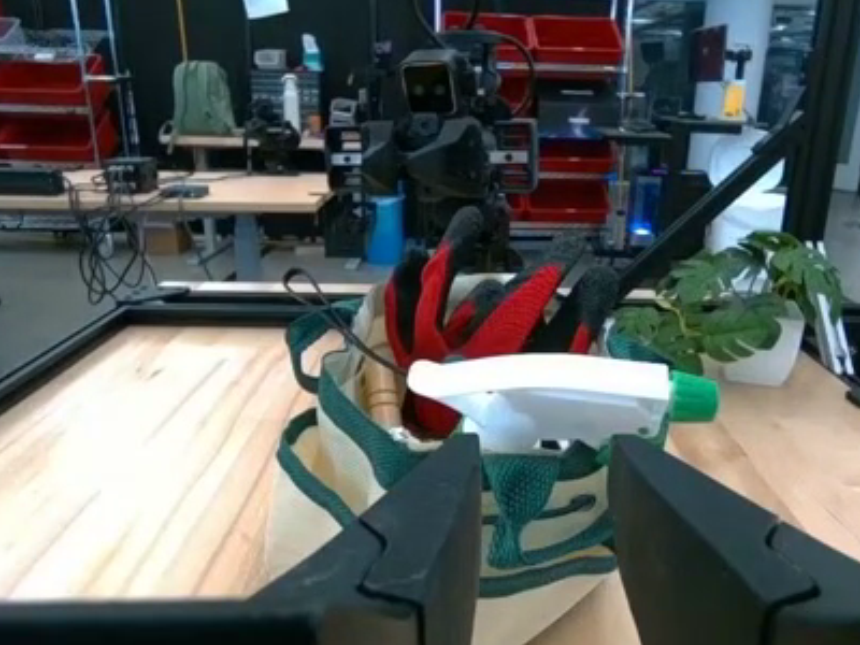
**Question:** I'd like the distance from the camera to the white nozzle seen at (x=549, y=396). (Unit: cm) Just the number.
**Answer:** 20.6

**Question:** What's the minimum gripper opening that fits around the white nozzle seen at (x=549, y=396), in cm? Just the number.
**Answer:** 2.6

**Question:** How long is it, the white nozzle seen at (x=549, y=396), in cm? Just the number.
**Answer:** 6.8

